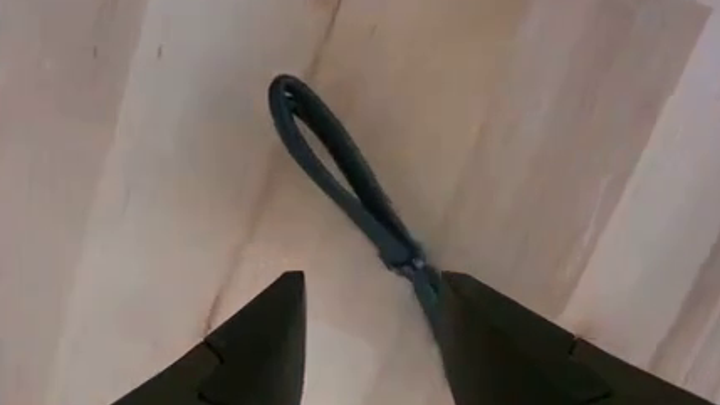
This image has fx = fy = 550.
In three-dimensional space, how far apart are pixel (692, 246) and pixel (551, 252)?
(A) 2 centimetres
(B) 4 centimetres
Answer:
(B)
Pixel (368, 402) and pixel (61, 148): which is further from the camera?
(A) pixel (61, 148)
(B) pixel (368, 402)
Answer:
(B)
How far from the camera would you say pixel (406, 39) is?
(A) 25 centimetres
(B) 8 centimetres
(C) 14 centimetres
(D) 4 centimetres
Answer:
(C)
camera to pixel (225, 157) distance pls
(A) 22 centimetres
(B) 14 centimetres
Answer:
(B)
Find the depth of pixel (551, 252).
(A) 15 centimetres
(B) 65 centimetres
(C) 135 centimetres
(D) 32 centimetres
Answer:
(A)
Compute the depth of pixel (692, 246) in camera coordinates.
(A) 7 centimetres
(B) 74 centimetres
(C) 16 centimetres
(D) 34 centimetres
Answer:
(C)
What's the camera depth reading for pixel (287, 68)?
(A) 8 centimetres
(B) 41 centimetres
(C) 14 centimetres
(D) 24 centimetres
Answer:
(C)
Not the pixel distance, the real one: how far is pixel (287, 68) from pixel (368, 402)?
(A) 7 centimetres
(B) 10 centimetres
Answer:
(B)
